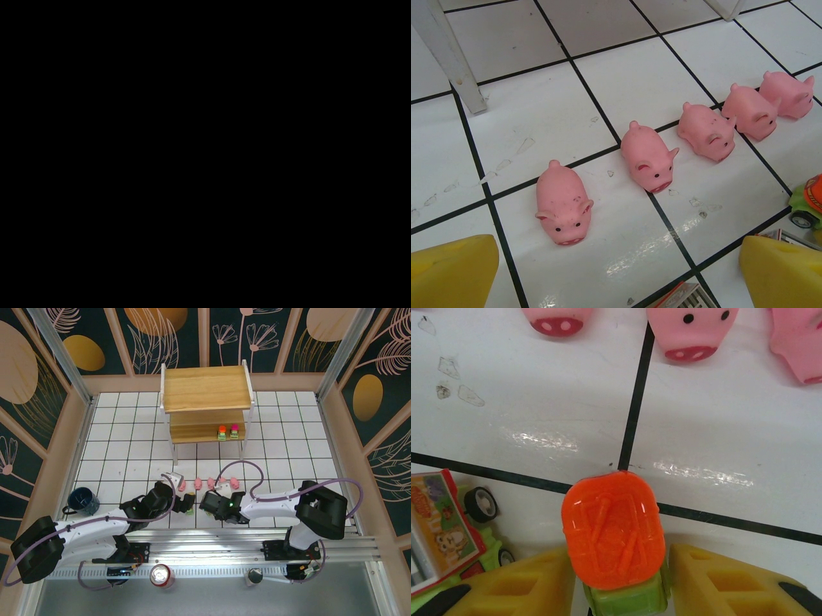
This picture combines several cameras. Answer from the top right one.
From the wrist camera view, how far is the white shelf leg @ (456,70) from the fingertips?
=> about 148 mm
